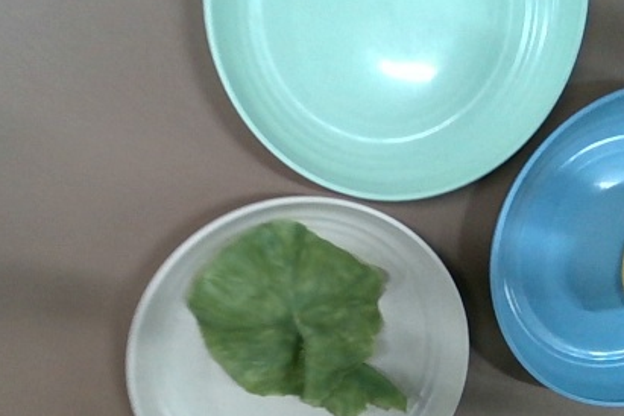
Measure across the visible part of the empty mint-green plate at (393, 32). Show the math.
Physical size ≈ 19.7 cm
Opposite edges: (210, 48), (580, 48)
Size in the image = 580 − 210 = 370 px
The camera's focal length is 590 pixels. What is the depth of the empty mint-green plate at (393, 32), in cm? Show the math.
Distance from the camera = focal length × physical size ÷ size in the image = 590 × 19.7 ÷ 370 = 31.4 cm
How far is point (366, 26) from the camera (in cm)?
31.5
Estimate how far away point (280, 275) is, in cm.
33.6
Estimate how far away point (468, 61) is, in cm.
32.6
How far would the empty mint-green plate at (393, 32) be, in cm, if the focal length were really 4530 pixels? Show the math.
Distance from the camera = focal length × physical size ÷ size in the image = 4530 × 19.7 ÷ 370 = 241.2 cm
